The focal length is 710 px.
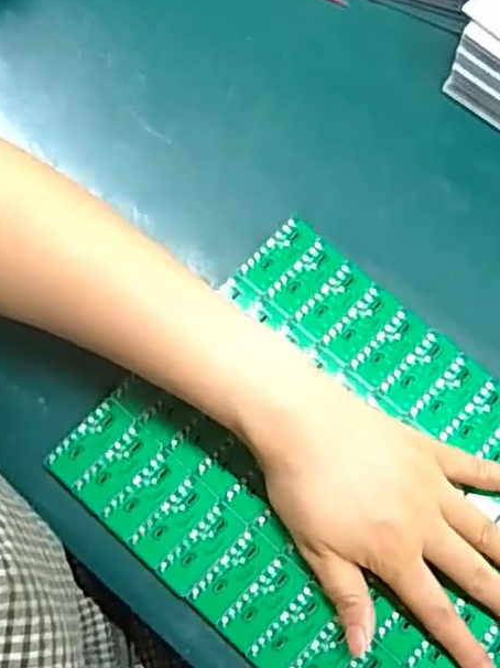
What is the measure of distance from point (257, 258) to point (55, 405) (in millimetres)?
136

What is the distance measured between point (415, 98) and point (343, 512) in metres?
0.257

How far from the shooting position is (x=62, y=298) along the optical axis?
33.3 cm

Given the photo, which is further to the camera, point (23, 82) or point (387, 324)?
point (23, 82)

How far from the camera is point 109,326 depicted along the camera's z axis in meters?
0.333

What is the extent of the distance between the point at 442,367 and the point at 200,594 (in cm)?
17.2

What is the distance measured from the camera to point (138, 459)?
1.196 ft

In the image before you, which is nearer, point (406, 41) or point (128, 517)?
point (128, 517)

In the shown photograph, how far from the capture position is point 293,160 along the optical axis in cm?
43.7

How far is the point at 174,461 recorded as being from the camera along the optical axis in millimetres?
363

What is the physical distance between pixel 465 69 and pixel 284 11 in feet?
0.386

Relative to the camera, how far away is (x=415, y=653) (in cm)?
32.4

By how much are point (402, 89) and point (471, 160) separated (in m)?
0.060

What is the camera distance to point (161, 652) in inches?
16.29

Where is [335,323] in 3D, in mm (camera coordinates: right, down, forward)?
(46, -3, 389)

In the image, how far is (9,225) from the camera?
327 millimetres

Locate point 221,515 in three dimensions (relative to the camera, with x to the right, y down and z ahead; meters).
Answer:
(-0.014, 0.093, 0.353)

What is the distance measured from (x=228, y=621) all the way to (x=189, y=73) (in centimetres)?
31.8

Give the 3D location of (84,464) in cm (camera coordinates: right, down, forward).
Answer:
(-8.5, 6.9, 36.4)

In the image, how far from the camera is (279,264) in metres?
0.403
